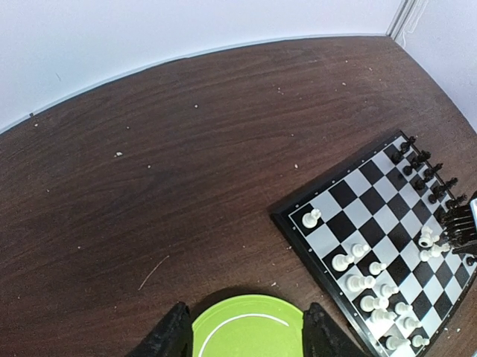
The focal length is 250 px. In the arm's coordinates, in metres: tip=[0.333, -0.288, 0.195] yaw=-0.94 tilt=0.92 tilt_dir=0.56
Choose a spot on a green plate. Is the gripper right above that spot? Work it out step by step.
Green plate: pixel (246, 325)
Where the gripper would land: (234, 311)
Error right in the image ≈ 0.013 m
Error up in the image ≈ -0.016 m
Image right, in the arm's axes = (cos(yaw), sin(yaw)) = (cos(-0.94), sin(-0.94)) = (0.590, -0.808)
Image up, in the arm's axes = (-sin(yaw), cos(yaw)) = (0.808, 0.590)
Move = error right × image right + error up × image up = 0.013 × (0.590, -0.808) + (-0.016) × (0.808, 0.590) = (-0.005, -0.020) m
New position = tip + move = (0.333, -0.288) + (-0.005, -0.020) = (0.328, -0.308) m
Distance to move = √((-0.005)² + (-0.020)²) = 0.021 m
Lined up (within 0.02 m)? 0.021 ≥ 0.02, so no
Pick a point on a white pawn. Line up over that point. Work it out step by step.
White pawn: pixel (310, 219)
Where the gripper would land: (234, 311)
Error right in the image ≈ 0.086 m
Error up in the image ≈ 0.103 m
Image right, in the arm's axes = (cos(yaw), sin(yaw)) = (cos(-0.94), sin(-0.94)) = (0.590, -0.808)
Image up, in the arm's axes = (-sin(yaw), cos(yaw)) = (0.808, 0.590)
Move = error right × image right + error up × image up = 0.086 × (0.590, -0.808) + 0.103 × (0.808, 0.590) = (0.134, -0.009) m
New position = tip + move = (0.333, -0.288) + (0.134, -0.009) = (0.467, -0.297) m
Distance to move = √(0.134² + (-0.009)²) = 0.134 m
Lined up before moving (within 0.02 m)? 0.134 ≥ 0.02, so no
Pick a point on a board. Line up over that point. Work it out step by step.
Board: pixel (370, 204)
Where the gripper would land: (234, 311)
Error right in the image ≈ 0.176 m
Error up in the image ≈ 0.124 m
Image right, in the arm's axes = (cos(yaw), sin(yaw)) = (cos(-0.94), sin(-0.94)) = (0.590, -0.808)
Image up, in the arm's axes = (-sin(yaw), cos(yaw)) = (0.808, 0.590)
Move = error right × image right + error up × image up = 0.176 × (0.590, -0.808) + 0.124 × (0.808, 0.590) = (0.204, -0.069) m
New position = tip + move = (0.333, -0.288) + (0.204, -0.069) = (0.537, -0.357) m
Distance to move = √(0.204² + (-0.069)²) = 0.215 m
Lined up before moving (within 0.02 m)? 0.215 ≥ 0.02, so no
